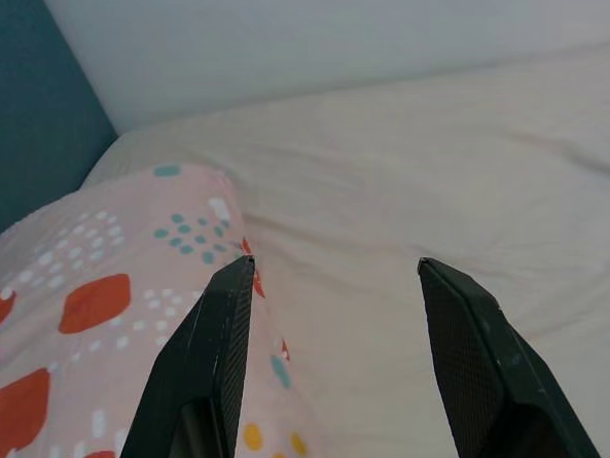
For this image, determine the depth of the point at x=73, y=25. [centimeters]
82.8 centimetres from the camera.
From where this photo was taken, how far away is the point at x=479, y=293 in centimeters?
Depth: 8.8 centimetres.
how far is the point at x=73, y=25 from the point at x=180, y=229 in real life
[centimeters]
Best guess: 67.6 centimetres.
